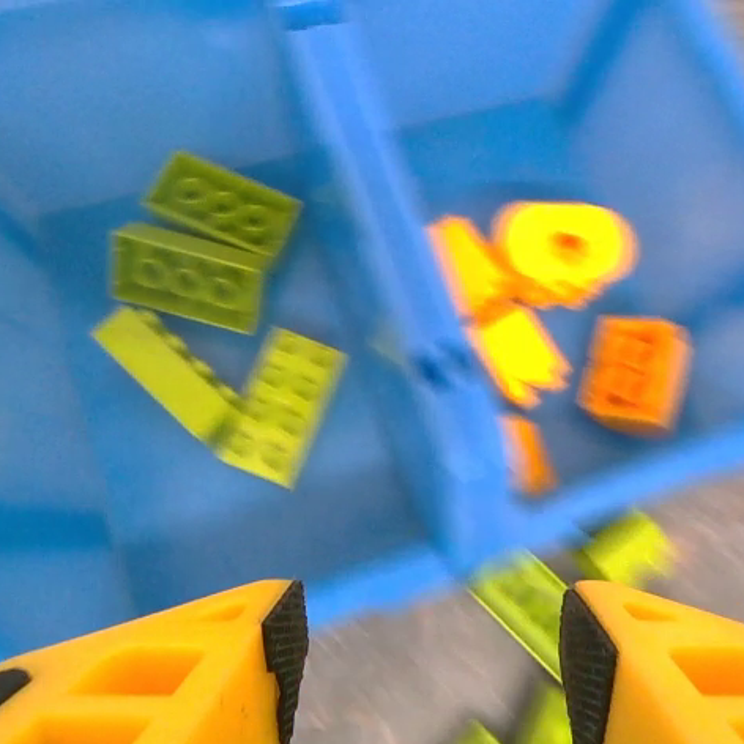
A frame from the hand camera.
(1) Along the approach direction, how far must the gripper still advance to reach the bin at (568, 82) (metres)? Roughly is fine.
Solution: It's 0.30 m.
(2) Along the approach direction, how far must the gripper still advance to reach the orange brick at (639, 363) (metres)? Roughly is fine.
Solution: It's 0.20 m.
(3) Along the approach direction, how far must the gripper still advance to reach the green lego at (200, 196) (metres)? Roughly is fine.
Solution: It's 0.22 m.
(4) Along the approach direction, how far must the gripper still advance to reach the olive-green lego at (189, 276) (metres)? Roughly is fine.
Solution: It's 0.19 m.
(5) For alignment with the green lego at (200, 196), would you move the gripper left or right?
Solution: I'd say left.
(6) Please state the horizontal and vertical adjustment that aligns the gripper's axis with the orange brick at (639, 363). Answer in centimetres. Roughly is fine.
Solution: It's 10 cm right and 5 cm down in the gripper's frame.
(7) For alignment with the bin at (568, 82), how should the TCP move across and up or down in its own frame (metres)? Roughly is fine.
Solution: The alignment correction needed for the bin at (568, 82) in gripper coordinates is 0.07 m right and 0.07 m up.
